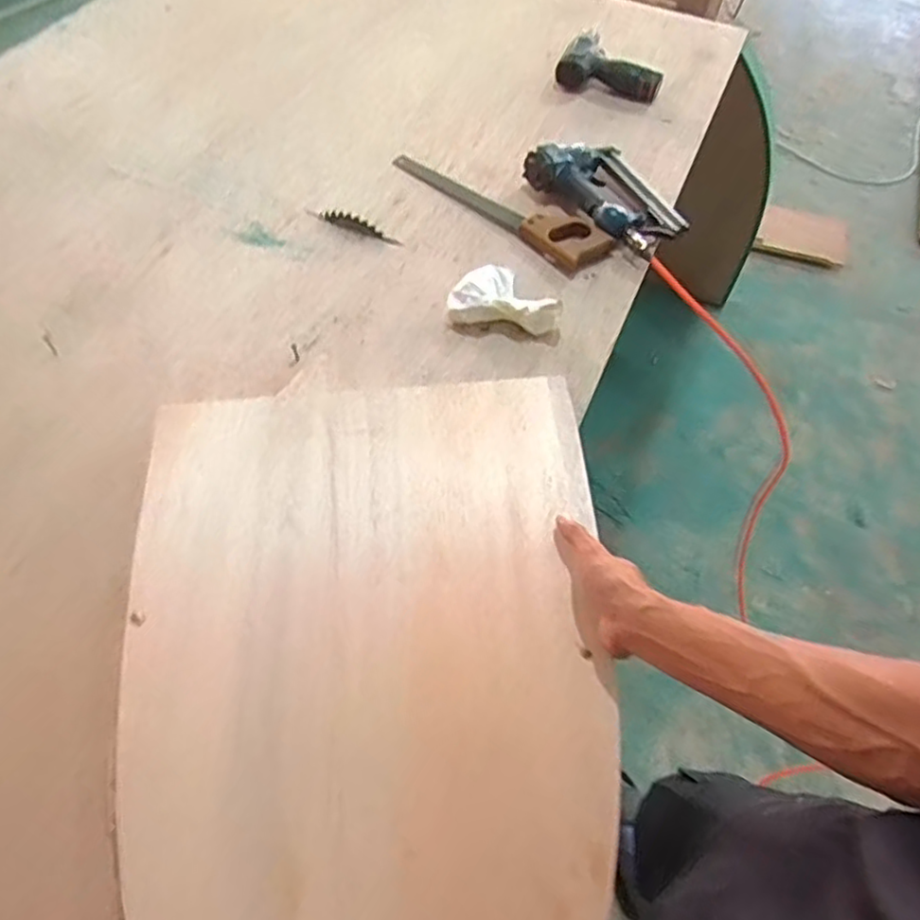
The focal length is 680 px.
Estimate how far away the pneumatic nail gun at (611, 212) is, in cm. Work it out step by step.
Edge pixels: (537, 145), (682, 234)
Real span ≈ 26.6 cm
Span in the image = √((682 - 537)² + (234 - 145)²) = 170 px
Distance from the camera = focal length × real span / span in the image = 680 × 26.6 / 170 = 106.4 cm
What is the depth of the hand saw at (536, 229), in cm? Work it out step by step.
Edge pixels: (403, 154), (586, 268)
Real span ≈ 33.6 cm
Span in the image = √((586 - 403)² + (268 - 154)²) = 216 px
Distance from the camera = focal length × real span / span in the image = 680 × 33.6 / 216 = 105.8 cm
